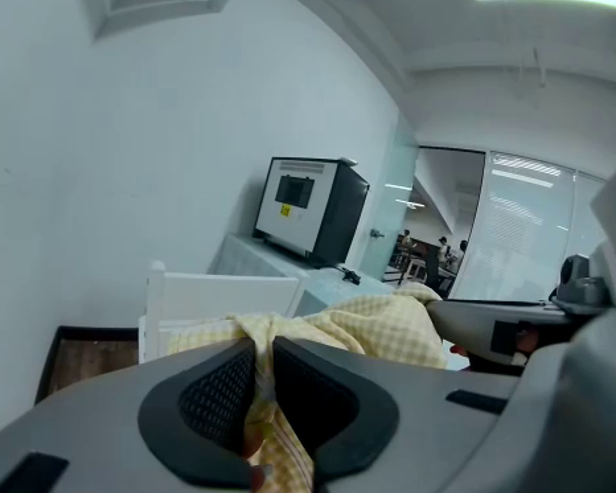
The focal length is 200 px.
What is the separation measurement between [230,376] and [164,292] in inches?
11.59

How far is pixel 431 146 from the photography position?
2527 millimetres

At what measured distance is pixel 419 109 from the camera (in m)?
2.489

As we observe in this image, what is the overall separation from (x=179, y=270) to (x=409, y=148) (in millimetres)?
2961

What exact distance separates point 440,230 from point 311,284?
16.140ft

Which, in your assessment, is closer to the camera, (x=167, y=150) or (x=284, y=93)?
(x=167, y=150)

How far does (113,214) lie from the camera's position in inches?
25.31

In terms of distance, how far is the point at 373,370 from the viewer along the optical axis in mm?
74

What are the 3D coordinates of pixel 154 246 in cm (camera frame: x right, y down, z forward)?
(-78.5, 0.6, 83.0)

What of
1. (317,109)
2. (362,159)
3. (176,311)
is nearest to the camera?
(176,311)

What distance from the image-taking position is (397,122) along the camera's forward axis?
6.943ft

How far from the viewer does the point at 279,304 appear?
1.564 feet

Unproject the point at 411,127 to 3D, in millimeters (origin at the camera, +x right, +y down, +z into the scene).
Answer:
(1475, -1572, 2427)

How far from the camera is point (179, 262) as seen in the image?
95.1 centimetres

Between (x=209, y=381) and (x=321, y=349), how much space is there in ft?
0.181

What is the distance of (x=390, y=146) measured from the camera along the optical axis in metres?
2.118

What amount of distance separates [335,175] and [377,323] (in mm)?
768

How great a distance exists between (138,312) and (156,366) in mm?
1233

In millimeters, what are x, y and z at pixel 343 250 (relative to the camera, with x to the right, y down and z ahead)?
(188, 22, 1088)

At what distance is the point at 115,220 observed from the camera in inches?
25.93

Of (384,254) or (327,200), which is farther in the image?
(384,254)

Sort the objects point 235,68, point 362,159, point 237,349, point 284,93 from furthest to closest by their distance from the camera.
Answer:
1. point 362,159
2. point 284,93
3. point 235,68
4. point 237,349
